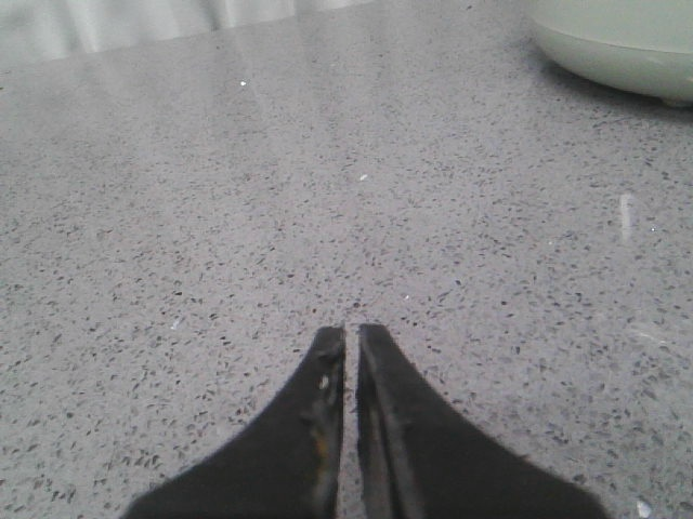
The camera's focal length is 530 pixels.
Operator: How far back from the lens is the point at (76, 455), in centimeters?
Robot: 16.6 cm
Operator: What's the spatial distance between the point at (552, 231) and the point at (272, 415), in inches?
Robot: 6.8 in
